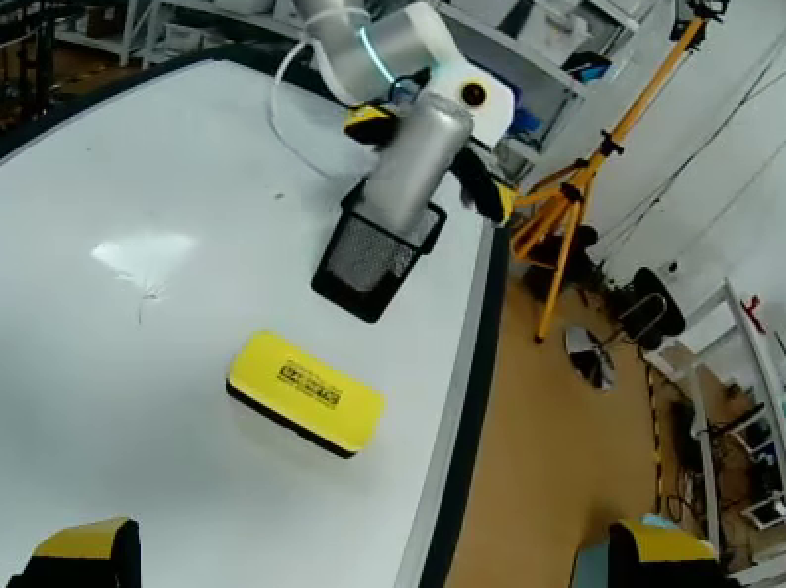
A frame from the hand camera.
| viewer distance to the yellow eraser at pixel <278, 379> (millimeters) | 283 |
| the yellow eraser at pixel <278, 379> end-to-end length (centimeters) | 10.8 |
